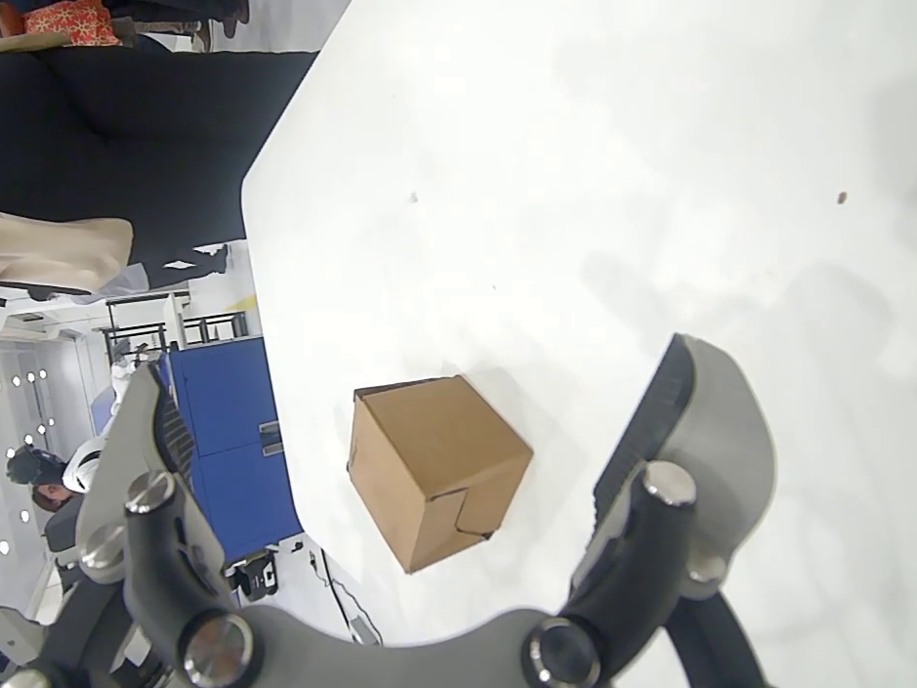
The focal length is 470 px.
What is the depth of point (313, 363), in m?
0.577
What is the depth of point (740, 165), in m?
0.170
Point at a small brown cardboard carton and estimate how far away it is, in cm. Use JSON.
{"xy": [435, 467], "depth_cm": 26.1}
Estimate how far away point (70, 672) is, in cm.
6.5
